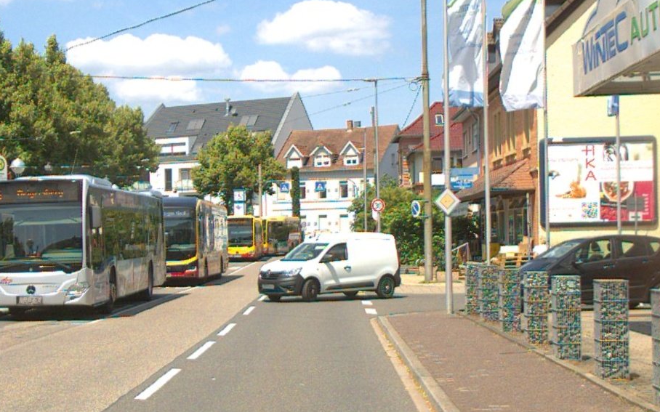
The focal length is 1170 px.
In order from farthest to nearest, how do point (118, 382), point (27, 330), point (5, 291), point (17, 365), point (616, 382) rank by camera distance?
point (5, 291) → point (27, 330) → point (17, 365) → point (118, 382) → point (616, 382)

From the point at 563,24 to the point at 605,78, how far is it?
2383 centimetres

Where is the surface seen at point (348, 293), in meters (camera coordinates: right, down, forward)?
(0.54, 2.46, 34.58)

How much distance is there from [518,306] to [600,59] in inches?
170

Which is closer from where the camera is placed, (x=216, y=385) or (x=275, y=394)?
(x=275, y=394)

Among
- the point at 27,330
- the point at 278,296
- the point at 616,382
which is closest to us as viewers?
the point at 616,382

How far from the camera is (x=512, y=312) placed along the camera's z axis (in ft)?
64.9

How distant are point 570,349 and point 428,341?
3278mm

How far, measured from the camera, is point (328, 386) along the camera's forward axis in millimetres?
12931

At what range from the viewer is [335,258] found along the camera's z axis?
32.6 metres

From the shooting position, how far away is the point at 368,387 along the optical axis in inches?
512

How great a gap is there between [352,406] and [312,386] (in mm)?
1639

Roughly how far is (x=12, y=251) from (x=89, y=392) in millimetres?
14393

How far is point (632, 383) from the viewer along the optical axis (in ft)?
39.7

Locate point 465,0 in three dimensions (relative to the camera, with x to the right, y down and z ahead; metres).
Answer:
(3.04, -4.43, 27.18)

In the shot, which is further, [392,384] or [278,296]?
[278,296]

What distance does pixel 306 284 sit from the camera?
31.9 m

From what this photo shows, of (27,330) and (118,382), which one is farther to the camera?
(27,330)

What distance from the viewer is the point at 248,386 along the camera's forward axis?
502 inches

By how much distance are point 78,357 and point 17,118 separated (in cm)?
5197

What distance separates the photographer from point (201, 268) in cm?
4464

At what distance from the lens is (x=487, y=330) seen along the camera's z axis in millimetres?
19733

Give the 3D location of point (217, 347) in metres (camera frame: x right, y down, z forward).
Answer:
(-1.68, 2.03, 17.52)
